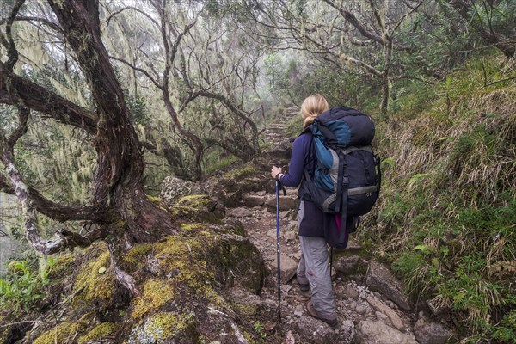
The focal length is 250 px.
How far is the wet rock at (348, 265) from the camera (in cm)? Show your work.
Opposite edges: (334, 265), (358, 265)
Real size ≈ 34.8 cm
Size in pixels = 358 − 334 = 24 px
Depth = focal length × real size / size in pixels = 250 × 34.8 / 24 = 362.5 cm
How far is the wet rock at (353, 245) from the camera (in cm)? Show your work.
Opposite edges: (346, 247), (361, 247)
Real size ≈ 24.4 cm
Size in pixels = 361 − 346 = 15 px
Depth = focal length × real size / size in pixels = 250 × 24.4 / 15 = 406.7 cm
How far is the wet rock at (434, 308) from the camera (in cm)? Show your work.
Opposite edges: (426, 300), (439, 314)
Real size ≈ 21.8 cm
Size in pixels = √((439 − 426)² + (314 − 300)²) = 19 px
Depth = focal length × real size / size in pixels = 250 × 21.8 / 19 = 286.8 cm
